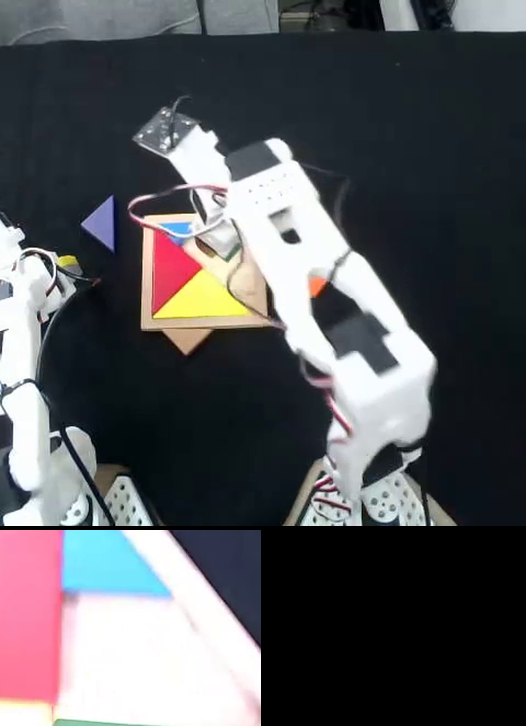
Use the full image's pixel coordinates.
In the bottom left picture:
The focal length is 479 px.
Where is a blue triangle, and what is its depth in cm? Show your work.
Position in the image: (101, 553)
Opposite edges: (62, 576), (120, 530)
Apparent span = sqrt((120 - 62)^2 + (576 - 530)^2) = 74 px
Actual span ≈ 2.3 cm
Depth = focal length * actual span / apparent span = 479 * 2.3 / 74 = 14.9 cm
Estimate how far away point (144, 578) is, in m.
0.152
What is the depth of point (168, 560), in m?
0.151
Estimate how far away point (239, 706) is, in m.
0.169
